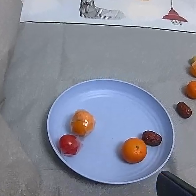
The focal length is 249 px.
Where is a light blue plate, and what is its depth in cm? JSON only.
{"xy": [112, 103], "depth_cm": 43.0}
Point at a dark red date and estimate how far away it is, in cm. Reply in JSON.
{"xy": [152, 138], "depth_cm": 37.3}
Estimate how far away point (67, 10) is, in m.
0.637
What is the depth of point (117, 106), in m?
0.427
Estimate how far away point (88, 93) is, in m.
0.436
